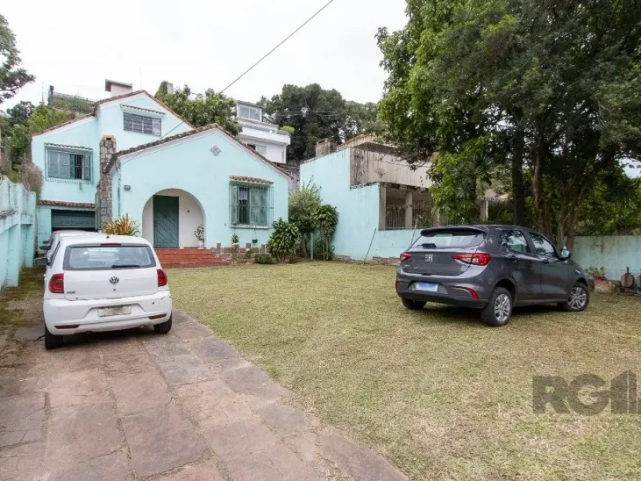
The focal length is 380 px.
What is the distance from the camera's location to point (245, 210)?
16678 mm

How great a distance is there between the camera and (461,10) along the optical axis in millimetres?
9195

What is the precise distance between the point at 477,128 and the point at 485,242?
7.29m

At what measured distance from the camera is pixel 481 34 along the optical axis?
736 cm

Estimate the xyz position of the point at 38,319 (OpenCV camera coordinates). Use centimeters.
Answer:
(-486, 135, 644)

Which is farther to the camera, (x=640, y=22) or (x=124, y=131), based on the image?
(x=124, y=131)

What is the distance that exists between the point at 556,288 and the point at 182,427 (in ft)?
20.6

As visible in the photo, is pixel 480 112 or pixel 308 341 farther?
pixel 480 112

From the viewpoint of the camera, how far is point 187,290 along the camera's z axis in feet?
30.2

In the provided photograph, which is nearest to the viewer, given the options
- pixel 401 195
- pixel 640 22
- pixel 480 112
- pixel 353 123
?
pixel 640 22

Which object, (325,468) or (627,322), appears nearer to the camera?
(325,468)

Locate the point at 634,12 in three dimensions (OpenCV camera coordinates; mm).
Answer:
(5942, -4314, 7369)

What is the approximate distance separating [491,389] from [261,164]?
14806mm

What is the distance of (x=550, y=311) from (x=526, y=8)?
5.64 metres

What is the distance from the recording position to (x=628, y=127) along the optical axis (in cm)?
617

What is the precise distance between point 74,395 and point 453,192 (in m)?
10.6

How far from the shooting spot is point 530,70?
6.80 meters

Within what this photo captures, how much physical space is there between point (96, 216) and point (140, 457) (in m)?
17.8

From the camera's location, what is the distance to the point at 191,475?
242cm

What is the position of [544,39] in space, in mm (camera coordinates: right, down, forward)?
(4045, -3618, 6983)

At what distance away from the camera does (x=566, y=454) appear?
258cm

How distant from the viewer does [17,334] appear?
548 centimetres

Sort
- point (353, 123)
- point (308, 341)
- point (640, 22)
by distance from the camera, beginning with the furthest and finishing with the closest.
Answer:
point (353, 123)
point (640, 22)
point (308, 341)
